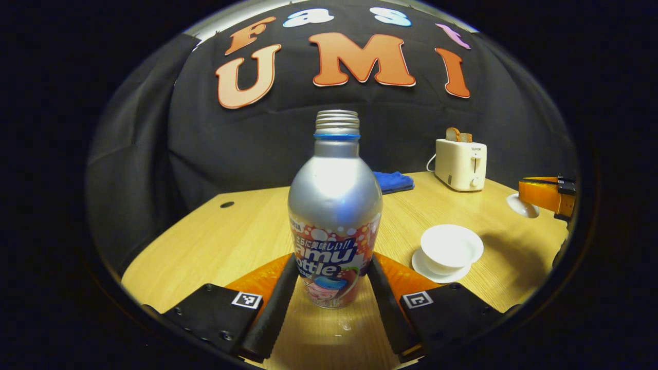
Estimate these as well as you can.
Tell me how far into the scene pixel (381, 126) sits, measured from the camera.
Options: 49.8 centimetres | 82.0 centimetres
49.8 centimetres
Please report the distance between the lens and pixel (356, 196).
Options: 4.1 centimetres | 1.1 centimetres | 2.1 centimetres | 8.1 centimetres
8.1 centimetres
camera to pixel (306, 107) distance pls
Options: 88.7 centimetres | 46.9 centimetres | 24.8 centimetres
46.9 centimetres
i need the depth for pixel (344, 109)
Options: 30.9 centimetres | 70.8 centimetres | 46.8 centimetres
46.8 centimetres
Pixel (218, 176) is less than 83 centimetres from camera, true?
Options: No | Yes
Yes
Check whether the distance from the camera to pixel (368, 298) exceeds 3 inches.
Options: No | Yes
Yes
